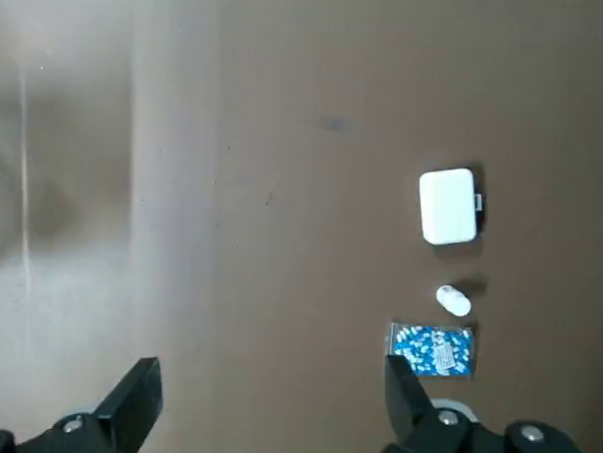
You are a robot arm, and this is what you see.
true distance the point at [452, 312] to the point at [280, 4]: 52.1cm
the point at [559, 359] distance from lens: 63.2cm
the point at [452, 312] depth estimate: 58.0cm
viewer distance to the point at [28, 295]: 60.5cm
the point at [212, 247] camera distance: 59.9cm
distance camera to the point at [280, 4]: 55.5cm
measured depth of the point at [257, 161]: 58.3cm
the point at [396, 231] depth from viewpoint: 60.1cm
